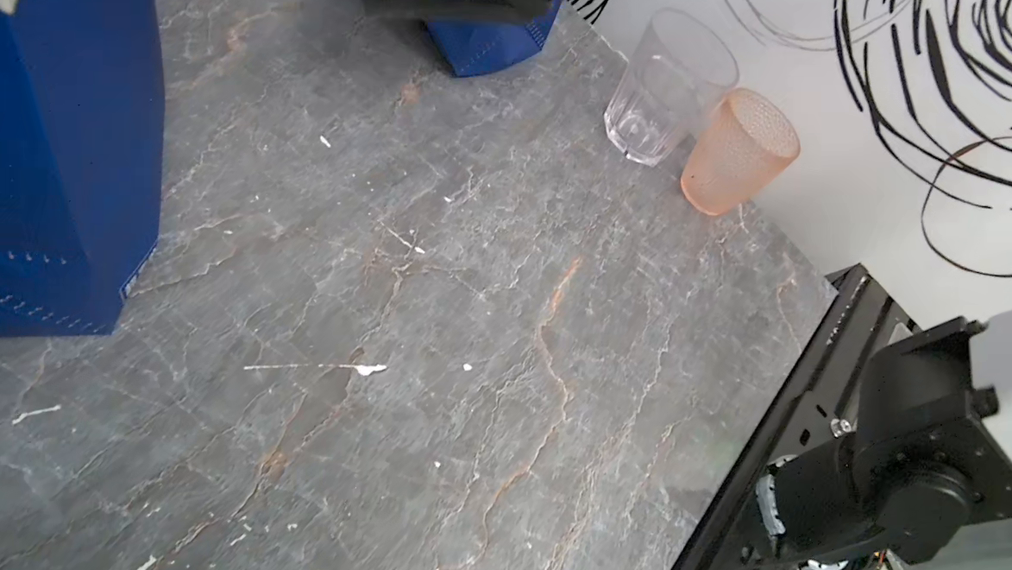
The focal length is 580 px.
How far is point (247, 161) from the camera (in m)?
0.335
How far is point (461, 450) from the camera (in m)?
0.309
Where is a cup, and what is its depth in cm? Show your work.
Pixel: (744, 151)
Endpoints: (706, 128), (764, 186)
Size in pixels = √((764 - 706)² + (186 - 128)²) = 82 px
Real size ≈ 6.5 cm
Distance from the camera = focal length × real size / size in pixels = 580 × 6.5 / 82 = 46.0 cm
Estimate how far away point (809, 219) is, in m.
0.602
